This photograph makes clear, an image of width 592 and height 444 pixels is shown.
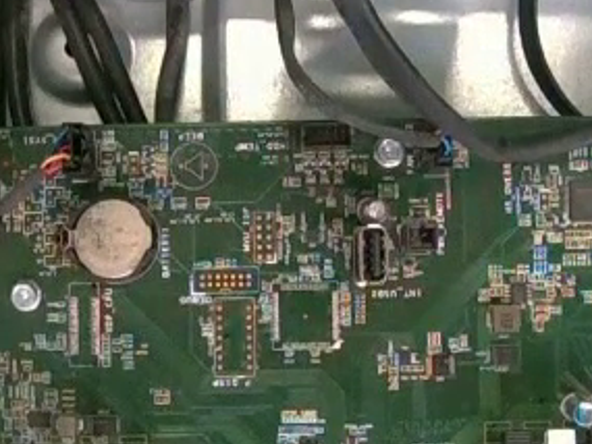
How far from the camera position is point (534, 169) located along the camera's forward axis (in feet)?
0.709

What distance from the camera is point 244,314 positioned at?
211 mm

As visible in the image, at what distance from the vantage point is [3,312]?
21.0 centimetres

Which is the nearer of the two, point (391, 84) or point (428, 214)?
point (391, 84)

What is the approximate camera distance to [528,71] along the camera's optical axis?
231 mm

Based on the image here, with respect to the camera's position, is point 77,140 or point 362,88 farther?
point 362,88

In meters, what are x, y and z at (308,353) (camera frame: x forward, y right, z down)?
(0.211, 0.003, 0.034)

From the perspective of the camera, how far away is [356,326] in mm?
212

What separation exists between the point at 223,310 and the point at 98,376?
3.6cm

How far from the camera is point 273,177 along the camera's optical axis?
0.214 m

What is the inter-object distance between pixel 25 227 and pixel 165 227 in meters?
0.036

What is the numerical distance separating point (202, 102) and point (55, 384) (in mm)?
86

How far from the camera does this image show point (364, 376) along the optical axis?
0.211 meters

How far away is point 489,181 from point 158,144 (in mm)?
86

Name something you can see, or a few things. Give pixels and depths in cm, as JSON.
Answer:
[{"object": "board", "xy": [445, 333], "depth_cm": 21.2}]

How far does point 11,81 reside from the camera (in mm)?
228

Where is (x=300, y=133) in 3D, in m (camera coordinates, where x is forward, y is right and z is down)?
(0.214, 0.001, -0.023)

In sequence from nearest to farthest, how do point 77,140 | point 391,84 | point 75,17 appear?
point 391,84, point 77,140, point 75,17
